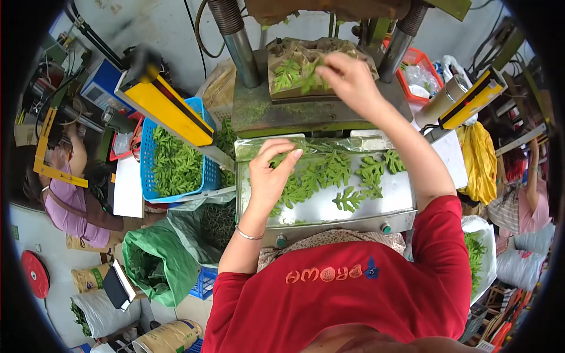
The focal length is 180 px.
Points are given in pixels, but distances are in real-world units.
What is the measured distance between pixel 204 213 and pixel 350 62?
91.2 cm

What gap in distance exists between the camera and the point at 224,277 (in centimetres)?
30.1

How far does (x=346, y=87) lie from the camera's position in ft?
0.71

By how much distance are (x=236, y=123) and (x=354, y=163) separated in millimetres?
331

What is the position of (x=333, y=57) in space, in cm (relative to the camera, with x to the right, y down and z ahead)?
(6.5, -16.3, 20.4)

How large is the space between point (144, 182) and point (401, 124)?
2.500 feet

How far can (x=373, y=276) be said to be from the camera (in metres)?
0.21

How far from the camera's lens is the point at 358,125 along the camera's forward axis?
1.351 ft

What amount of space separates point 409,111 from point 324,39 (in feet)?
0.98

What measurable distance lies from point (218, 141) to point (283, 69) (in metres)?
0.52

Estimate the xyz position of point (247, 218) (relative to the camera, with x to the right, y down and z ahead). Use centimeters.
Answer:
(-6.4, 7.1, 29.5)

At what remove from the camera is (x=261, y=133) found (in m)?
0.43

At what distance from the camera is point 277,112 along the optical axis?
1.337 feet

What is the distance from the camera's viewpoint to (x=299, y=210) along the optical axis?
2.861 ft

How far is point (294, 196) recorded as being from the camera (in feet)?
1.49

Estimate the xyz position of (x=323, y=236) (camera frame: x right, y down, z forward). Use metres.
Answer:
(0.090, 0.141, 0.408)

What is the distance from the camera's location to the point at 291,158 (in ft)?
0.91

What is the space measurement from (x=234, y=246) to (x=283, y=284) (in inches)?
4.97
